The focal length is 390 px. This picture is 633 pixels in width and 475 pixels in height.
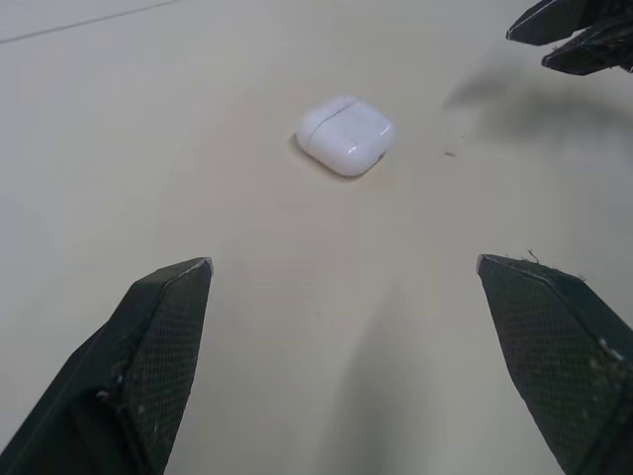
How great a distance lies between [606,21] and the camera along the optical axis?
20.3 centimetres

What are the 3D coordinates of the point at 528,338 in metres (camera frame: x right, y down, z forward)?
(0.042, 0.020, 0.077)

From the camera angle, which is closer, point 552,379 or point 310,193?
point 552,379

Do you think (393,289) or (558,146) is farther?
(558,146)

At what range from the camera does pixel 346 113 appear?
0.21 metres

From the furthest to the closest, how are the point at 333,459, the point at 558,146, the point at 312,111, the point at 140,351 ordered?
the point at 558,146, the point at 312,111, the point at 333,459, the point at 140,351

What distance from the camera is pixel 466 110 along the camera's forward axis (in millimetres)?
277

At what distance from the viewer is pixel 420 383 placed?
0.14m

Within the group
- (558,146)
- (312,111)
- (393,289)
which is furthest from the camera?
(558,146)

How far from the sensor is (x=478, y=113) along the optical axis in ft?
0.91

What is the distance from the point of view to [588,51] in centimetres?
20.7

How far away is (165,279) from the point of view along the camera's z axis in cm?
7.7

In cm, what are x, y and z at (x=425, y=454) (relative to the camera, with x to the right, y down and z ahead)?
(3.4, 6.9, 12.3)

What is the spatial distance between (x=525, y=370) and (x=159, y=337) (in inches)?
2.79

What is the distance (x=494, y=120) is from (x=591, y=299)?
0.798ft

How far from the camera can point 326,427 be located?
4.79 inches

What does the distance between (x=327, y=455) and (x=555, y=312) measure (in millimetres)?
81

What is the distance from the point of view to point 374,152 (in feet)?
0.67

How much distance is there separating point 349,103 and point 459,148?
0.253 feet

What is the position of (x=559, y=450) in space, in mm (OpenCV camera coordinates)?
(42, 37, 67)

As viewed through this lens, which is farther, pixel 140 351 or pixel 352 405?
pixel 352 405

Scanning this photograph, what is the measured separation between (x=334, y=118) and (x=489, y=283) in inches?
5.44
